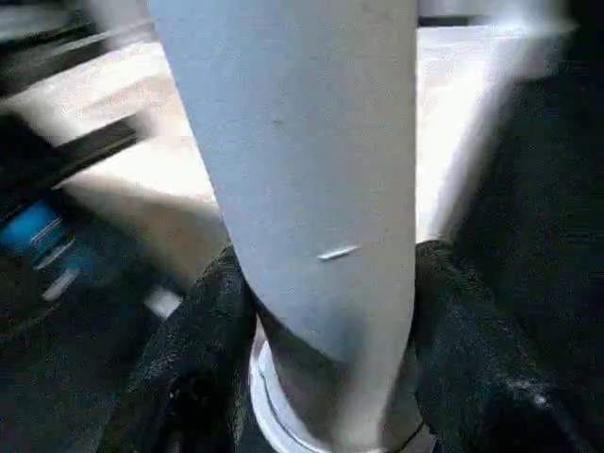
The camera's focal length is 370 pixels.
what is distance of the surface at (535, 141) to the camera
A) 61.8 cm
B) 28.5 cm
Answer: B
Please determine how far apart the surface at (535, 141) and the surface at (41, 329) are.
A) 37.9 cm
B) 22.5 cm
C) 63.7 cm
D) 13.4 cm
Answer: A
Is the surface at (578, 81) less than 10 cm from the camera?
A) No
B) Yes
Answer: A
